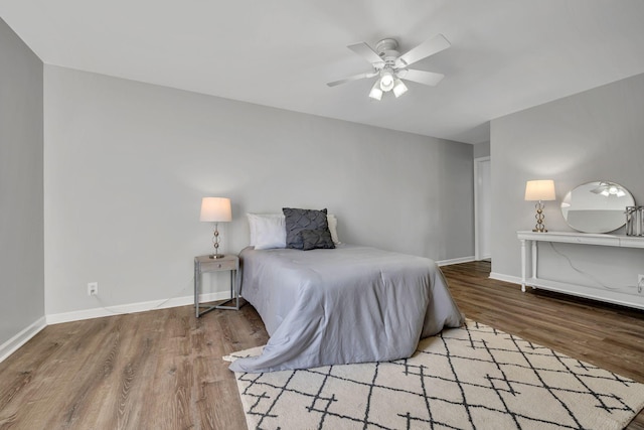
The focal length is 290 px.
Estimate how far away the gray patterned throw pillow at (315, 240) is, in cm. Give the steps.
Endpoints: (302, 244), (335, 242)
Actual size ≈ 35.8 cm
Size in pixels = √((335 − 302)² + (244 − 242)²) = 33 px
Distance = focal length × actual size / size in pixels = 290 × 35.8 / 33 = 314.6 cm
